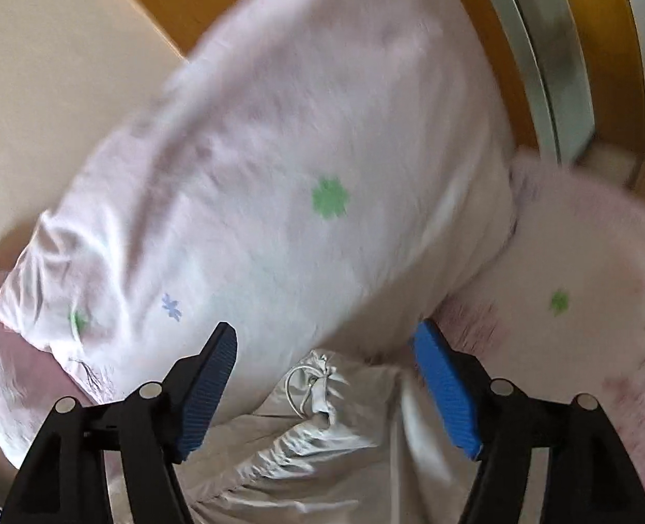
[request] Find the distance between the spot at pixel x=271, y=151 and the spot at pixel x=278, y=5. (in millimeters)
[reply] 116 millimeters or so.
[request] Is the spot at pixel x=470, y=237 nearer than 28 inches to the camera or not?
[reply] Yes
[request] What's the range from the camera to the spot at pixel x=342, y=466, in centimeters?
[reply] It's roughly 21 centimeters from the lens.
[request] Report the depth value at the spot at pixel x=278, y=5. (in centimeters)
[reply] 17 centimeters from the camera.
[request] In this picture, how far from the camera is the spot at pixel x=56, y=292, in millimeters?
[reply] 219 millimeters, roughly.
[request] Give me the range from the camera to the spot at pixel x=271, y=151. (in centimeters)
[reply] Estimated at 20 centimeters.
